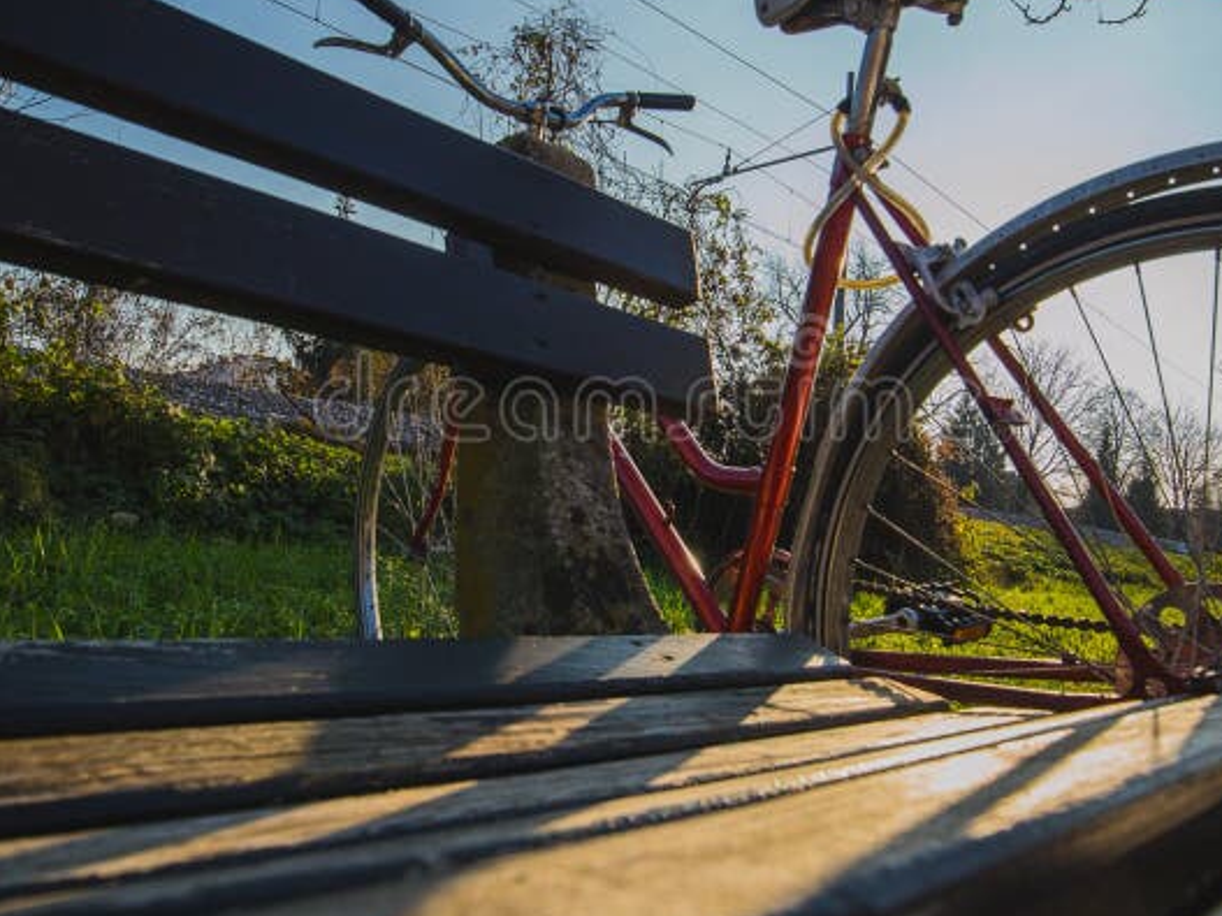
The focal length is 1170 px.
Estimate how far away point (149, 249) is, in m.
0.764
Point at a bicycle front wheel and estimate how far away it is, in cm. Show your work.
Position in the image: (406, 511)
Edges: (402, 636), (411, 360)
Size in pixels = sqrt((411 - 402)^2 + (636 - 360)^2) = 276 px
Real size: about 45.2 cm
Depth = focal length * real size / size in pixels = 1170 * 45.2 / 276 = 191.6 cm
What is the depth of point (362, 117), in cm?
90.9
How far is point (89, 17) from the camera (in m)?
0.781
